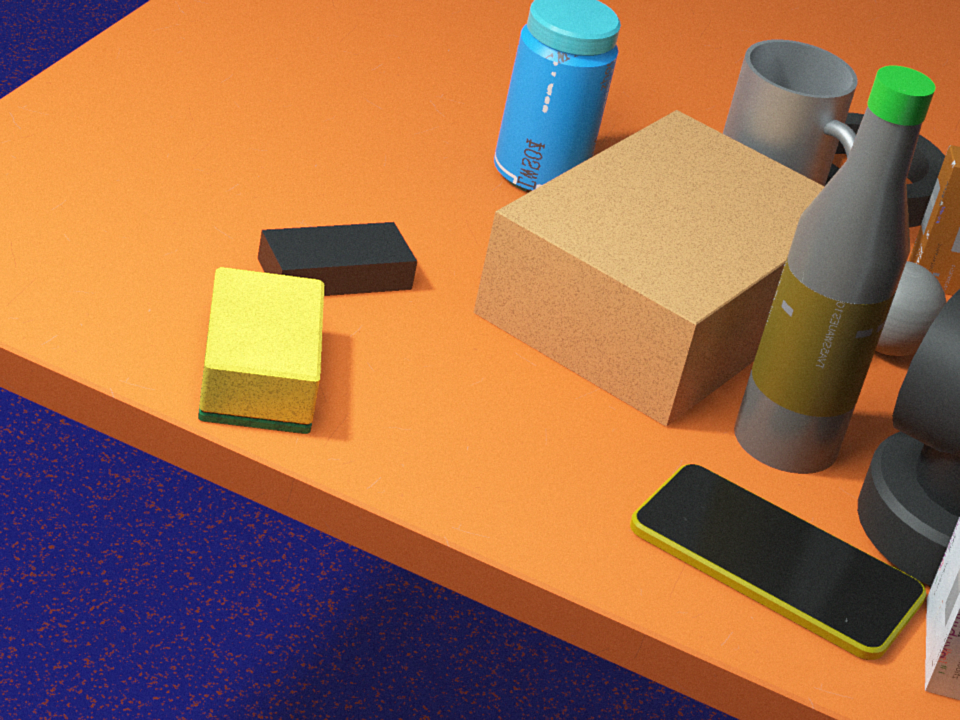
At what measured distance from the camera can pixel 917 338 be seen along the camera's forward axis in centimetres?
129.3

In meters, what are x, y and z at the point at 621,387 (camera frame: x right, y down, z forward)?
(0.079, 0.015, 1.231)

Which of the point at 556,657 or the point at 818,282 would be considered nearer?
the point at 818,282

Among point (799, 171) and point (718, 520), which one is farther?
point (799, 171)

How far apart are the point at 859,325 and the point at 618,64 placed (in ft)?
1.512

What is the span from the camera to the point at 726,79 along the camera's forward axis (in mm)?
1572

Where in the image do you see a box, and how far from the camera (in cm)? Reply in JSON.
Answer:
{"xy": [341, 257], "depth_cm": 126.1}

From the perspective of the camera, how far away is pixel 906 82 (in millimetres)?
1099

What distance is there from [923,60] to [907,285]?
1.372 ft

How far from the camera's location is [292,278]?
120.7 centimetres

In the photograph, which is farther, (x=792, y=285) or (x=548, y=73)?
(x=548, y=73)

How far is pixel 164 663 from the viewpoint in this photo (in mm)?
2161

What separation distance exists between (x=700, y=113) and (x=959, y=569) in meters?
0.530

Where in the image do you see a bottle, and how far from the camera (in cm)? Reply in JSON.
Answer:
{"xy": [836, 289], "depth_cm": 114.1}

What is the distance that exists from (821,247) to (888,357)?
206mm

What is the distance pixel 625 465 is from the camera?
1.189 meters

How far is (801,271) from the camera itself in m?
1.150

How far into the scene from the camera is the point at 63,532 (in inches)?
90.00

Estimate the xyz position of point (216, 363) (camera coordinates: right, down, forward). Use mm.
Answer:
(-135, 2, 1133)
